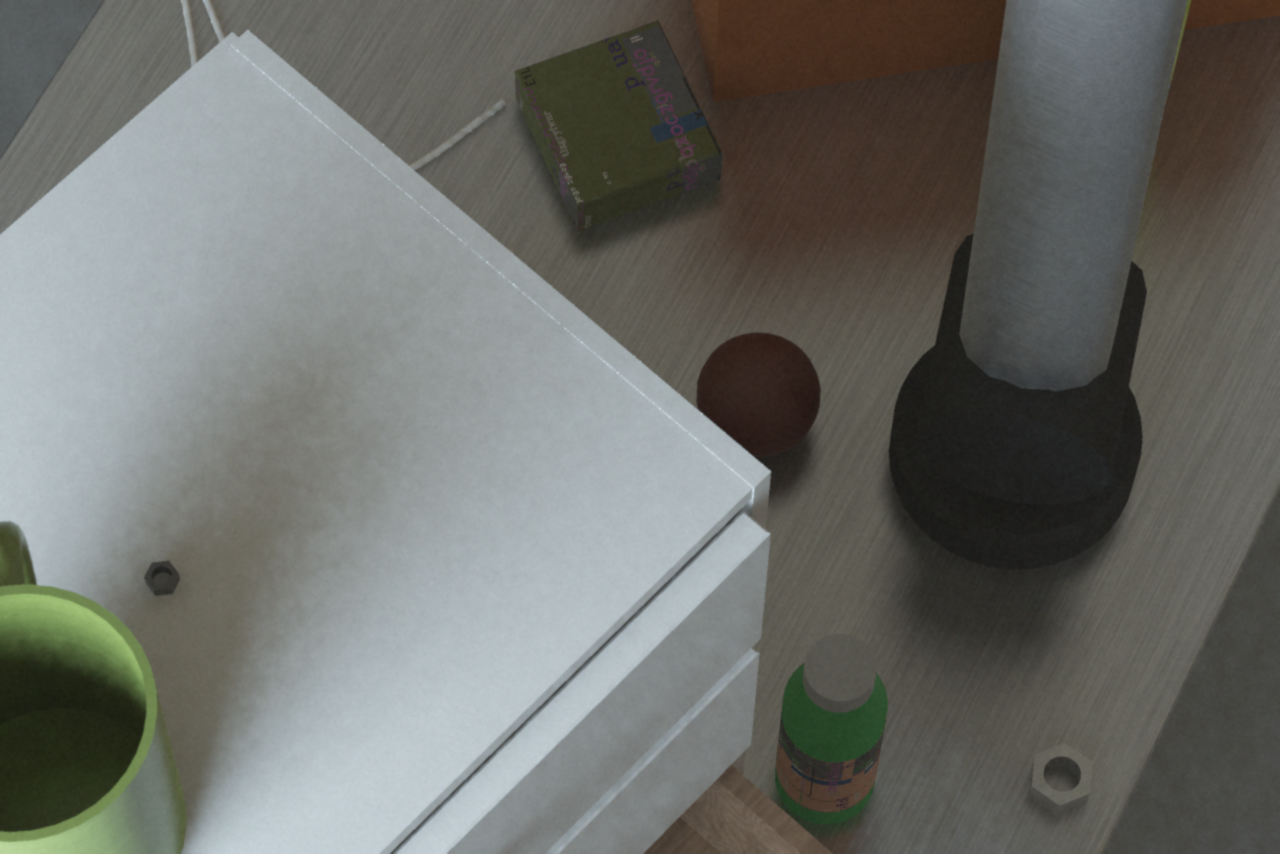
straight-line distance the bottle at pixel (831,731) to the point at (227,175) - 0.47 m
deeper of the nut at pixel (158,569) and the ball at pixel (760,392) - the ball
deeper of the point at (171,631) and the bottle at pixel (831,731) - the bottle at pixel (831,731)
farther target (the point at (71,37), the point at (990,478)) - the point at (71,37)
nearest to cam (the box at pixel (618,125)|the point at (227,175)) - the point at (227,175)
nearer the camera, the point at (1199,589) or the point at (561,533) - the point at (561,533)
